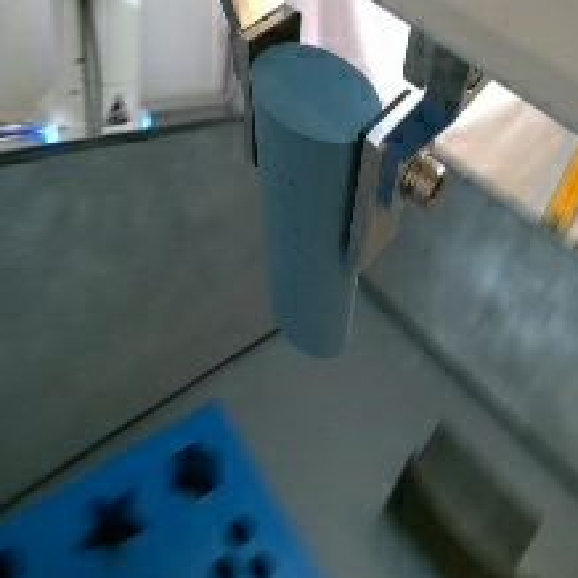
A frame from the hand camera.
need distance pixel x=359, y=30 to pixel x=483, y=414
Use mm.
594 millimetres
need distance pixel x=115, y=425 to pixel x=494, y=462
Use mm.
435 millimetres
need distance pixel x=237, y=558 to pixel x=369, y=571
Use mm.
141 millimetres
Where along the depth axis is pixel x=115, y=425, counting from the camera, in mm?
407 millimetres
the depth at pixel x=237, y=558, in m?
0.32 metres
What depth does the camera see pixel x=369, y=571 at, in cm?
39 centimetres
